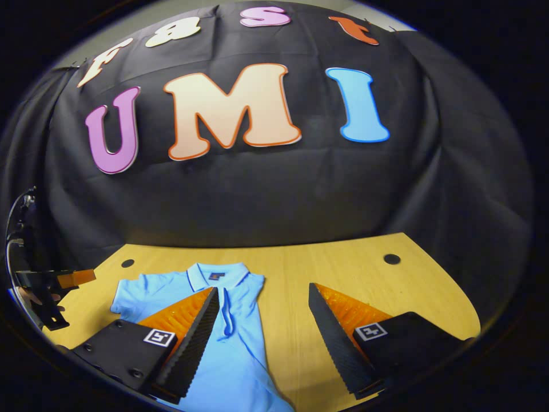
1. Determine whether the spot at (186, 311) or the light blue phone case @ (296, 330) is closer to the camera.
not in the image
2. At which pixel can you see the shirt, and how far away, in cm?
(239, 348), 21 centimetres
